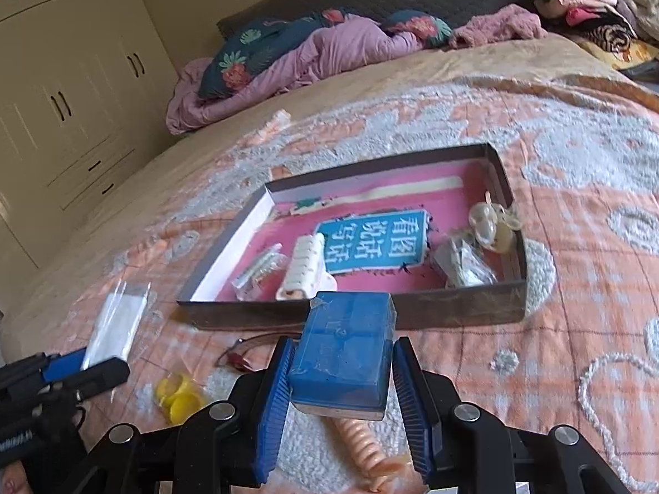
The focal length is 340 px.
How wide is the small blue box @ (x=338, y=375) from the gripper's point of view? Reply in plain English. Just about 31 millimetres.
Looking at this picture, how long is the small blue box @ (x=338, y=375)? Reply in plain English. 46 millimetres or so.
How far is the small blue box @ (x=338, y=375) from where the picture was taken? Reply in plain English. 103 millimetres from the camera.
